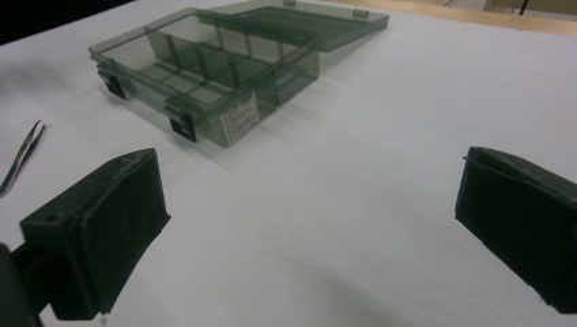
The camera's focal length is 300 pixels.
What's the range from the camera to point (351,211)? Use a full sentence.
Point (351,211) sits 17.5 centimetres from the camera.

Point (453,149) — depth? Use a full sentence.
Point (453,149) sits 20.2 centimetres from the camera.

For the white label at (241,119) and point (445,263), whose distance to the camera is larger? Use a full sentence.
Measured from the camera, the farther of the white label at (241,119) and point (445,263) is the white label at (241,119).

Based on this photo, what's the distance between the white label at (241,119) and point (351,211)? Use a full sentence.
In the real scene, the white label at (241,119) and point (351,211) are separated by 10.8 centimetres, point to point.

